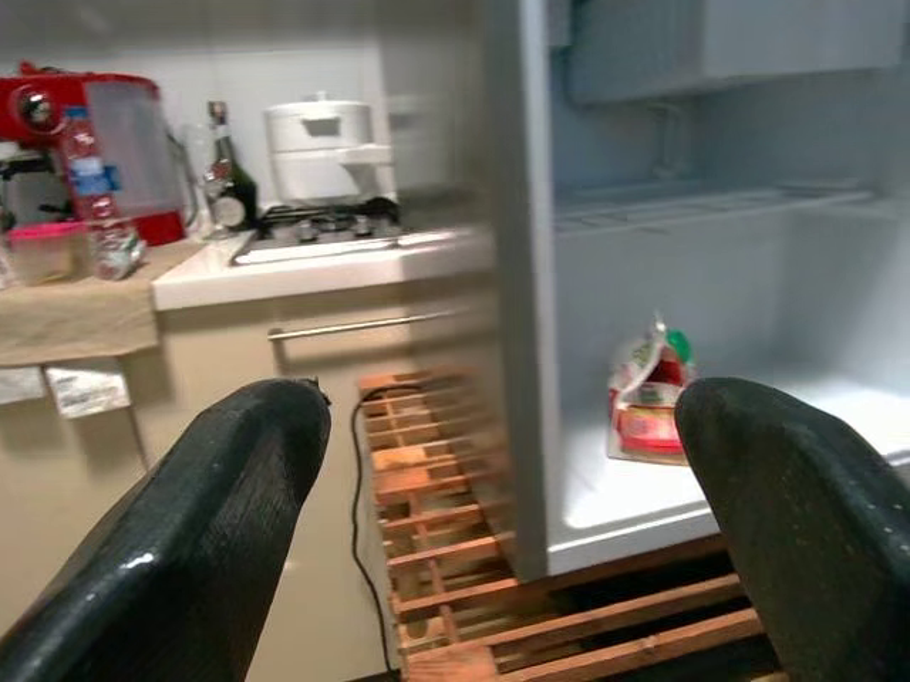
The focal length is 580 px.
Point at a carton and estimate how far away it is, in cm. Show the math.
Location: (649, 398)
Edges: (644, 462), (655, 315)
Span in the image = sqrt((655 - 644)^2 + (462 - 315)^2) = 147 px
Actual span ≈ 12.0 cm
Depth = focal length * actual span / span in the image = 580 * 12.0 / 147 = 47.3 cm
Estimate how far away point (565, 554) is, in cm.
40.4
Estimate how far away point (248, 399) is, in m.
0.081
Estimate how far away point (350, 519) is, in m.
0.860
